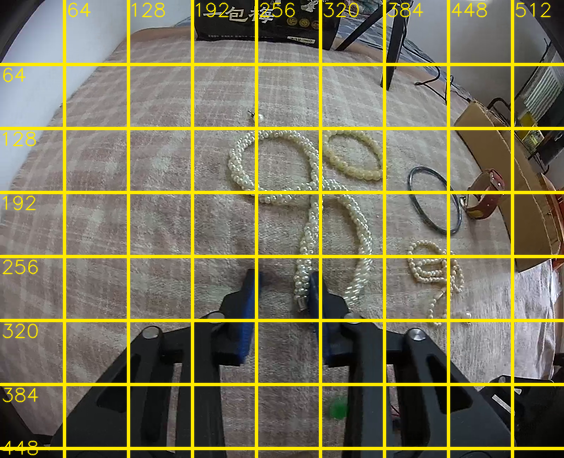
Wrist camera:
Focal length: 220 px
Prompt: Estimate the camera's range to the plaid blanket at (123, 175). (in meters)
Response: 0.125

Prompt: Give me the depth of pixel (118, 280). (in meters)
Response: 0.099

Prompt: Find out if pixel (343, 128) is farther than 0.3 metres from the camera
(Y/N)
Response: N

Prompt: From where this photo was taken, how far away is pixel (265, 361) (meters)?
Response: 0.098

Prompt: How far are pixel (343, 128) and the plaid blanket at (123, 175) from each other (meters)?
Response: 0.185

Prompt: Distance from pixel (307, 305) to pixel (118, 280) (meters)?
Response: 0.112

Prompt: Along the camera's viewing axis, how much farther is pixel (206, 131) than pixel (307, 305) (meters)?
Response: 0.042

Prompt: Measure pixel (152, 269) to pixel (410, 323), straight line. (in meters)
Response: 0.165

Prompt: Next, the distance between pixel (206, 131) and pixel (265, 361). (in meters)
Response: 0.163

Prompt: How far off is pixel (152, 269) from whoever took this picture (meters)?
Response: 0.107

